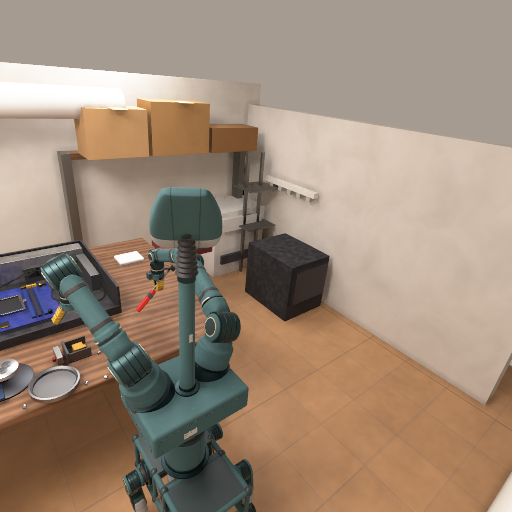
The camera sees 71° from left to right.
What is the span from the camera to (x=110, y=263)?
2.456 m

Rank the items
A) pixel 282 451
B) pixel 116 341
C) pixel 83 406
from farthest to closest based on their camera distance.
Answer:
pixel 83 406
pixel 282 451
pixel 116 341

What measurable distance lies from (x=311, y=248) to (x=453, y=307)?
1289 millimetres

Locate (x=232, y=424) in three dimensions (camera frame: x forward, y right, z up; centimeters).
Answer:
(222.0, -14.6, -105.0)

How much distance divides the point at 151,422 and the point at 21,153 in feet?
8.158

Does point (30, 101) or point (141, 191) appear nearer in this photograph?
point (30, 101)

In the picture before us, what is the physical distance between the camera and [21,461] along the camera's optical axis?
1911 mm

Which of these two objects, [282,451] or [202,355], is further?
[282,451]

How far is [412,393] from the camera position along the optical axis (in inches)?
101.22

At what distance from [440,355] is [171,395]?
7.395 feet

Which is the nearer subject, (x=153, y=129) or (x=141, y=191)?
(x=153, y=129)

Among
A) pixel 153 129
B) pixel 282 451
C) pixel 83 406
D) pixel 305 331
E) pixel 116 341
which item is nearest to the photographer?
pixel 116 341

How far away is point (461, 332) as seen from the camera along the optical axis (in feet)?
8.331

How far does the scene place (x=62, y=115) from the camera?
2491 millimetres

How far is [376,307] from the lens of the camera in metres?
3.067

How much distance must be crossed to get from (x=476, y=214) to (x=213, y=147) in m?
2.175

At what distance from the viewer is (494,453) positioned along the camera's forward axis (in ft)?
7.172

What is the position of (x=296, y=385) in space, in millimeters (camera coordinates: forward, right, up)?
(2550, 290, -927)

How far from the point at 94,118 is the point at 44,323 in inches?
60.10

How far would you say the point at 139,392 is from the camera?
3.762 feet

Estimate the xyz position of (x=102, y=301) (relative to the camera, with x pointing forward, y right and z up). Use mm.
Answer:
(2022, -871, -258)

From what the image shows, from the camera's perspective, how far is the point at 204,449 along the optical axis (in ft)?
4.812

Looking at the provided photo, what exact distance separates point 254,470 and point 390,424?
952 millimetres
